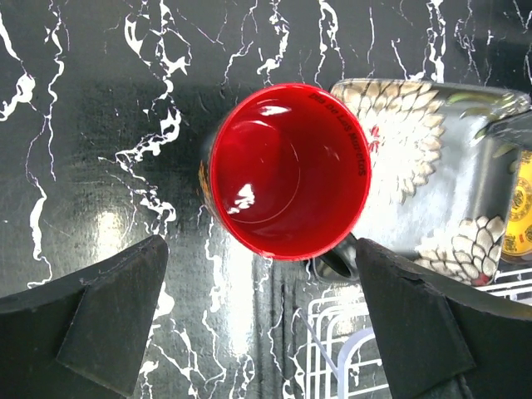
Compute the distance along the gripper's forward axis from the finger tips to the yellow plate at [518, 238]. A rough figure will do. around 6 inches
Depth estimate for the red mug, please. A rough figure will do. around 11 inches
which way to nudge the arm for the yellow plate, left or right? right
